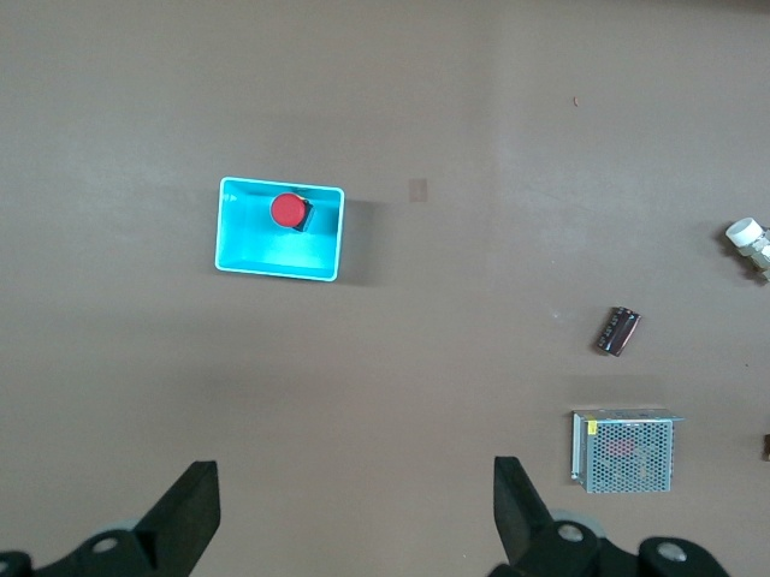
Relative to my fingers, the red button is on my left.
Measured in the wrist cam image, the red button's vertical distance from the end effector's aim line is 5 inches up.
